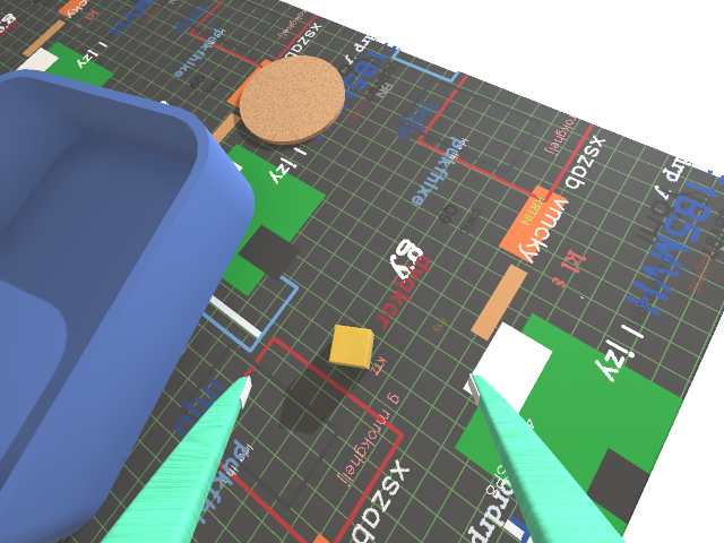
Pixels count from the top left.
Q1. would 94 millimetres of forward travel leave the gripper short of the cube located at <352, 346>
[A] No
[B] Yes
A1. A

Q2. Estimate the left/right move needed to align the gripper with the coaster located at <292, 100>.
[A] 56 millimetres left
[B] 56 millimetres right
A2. A

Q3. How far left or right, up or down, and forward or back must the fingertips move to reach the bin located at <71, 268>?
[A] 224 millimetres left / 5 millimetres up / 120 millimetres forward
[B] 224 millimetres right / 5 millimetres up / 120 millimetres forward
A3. A

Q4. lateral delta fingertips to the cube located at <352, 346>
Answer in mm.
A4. 4 millimetres left

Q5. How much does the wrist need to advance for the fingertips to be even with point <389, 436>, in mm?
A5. 17 millimetres

